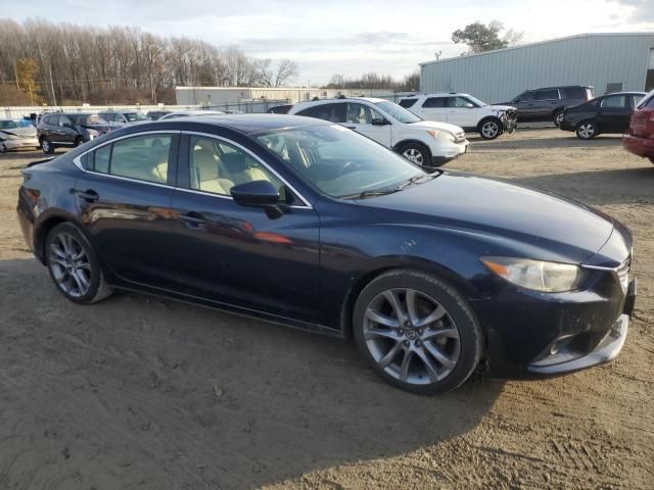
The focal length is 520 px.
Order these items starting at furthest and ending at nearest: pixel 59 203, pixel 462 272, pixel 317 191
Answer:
pixel 59 203 → pixel 317 191 → pixel 462 272

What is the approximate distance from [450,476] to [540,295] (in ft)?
3.22

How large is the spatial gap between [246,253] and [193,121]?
1.20m

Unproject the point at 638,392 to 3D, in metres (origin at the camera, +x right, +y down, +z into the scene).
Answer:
(1.79, 0.85, 2.97)

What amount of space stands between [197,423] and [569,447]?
1.94 metres

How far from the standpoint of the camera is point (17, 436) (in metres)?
2.80

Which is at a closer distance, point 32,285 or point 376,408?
point 376,408

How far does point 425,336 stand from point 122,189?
8.43ft

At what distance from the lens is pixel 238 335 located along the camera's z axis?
12.6ft

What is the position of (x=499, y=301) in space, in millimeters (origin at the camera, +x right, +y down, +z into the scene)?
(879, 290, 2641)

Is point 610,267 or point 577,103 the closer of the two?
point 610,267

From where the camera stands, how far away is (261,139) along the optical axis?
358 cm

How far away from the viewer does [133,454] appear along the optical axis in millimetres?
2617

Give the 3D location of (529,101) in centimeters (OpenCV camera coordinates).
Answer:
(916, -648, 2334)

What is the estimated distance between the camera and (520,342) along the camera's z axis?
2654mm

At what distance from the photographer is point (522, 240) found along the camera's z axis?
2756 millimetres

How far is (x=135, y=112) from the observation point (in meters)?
25.8

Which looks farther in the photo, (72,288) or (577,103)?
(577,103)

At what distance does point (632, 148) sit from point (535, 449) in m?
9.02

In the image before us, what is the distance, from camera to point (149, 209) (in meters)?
3.79

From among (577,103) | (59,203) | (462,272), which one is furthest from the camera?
(577,103)

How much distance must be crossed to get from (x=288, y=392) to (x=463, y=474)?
44.6 inches

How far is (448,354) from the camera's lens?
9.52ft
